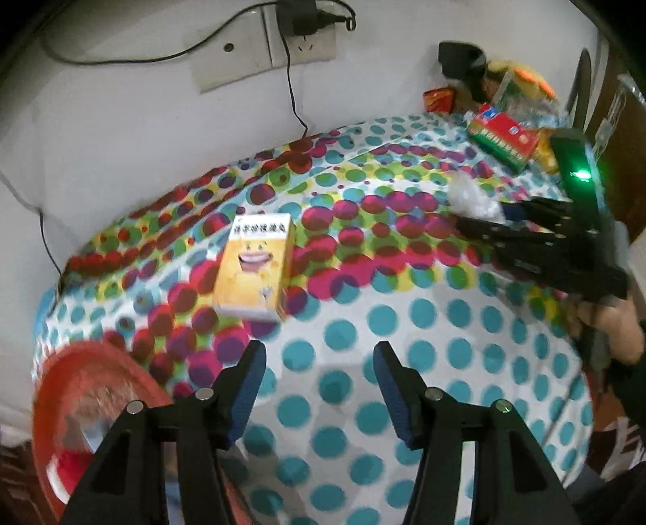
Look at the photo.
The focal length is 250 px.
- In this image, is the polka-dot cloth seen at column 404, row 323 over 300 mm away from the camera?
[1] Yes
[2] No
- [2] No
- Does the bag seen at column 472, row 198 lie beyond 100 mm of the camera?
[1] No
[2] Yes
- [2] Yes
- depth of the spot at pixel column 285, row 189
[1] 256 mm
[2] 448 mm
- [1] 256 mm
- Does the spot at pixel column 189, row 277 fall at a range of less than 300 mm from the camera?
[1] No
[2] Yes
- [2] Yes
